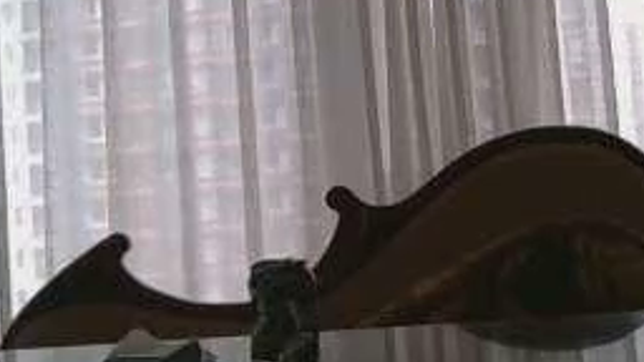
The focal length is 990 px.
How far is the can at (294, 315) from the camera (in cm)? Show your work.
True size ~ 5.3 cm
Edge pixels: (256, 317), (316, 315)
Size in pixels = sqrt((316 - 256)**2 + (317 - 315)**2) = 60 px
Distance from the camera = focal length * true size / size in pixels = 990 * 5.3 / 60 = 87.5 cm
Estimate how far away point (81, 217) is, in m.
2.94
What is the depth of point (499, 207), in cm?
226.9
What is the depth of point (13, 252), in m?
2.94
